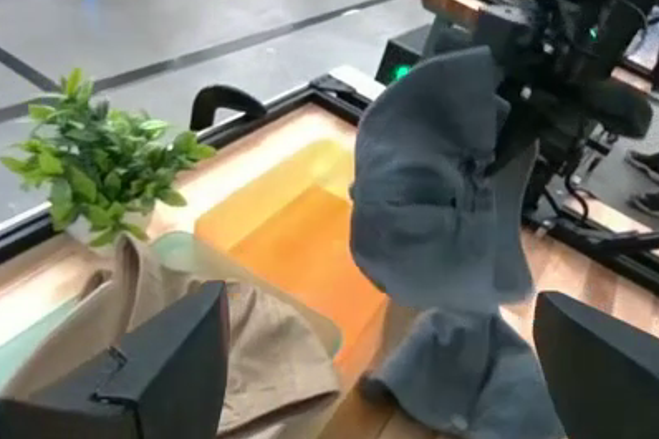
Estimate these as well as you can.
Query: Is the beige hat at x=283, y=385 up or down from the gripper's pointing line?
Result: It's down in the gripper's frame.
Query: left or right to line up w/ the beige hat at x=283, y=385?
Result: Easy: left.
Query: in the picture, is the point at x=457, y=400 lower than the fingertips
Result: Yes.
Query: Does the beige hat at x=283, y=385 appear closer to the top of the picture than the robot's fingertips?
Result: No.
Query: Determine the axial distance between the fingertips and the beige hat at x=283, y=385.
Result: The beige hat at x=283, y=385: 230 mm.
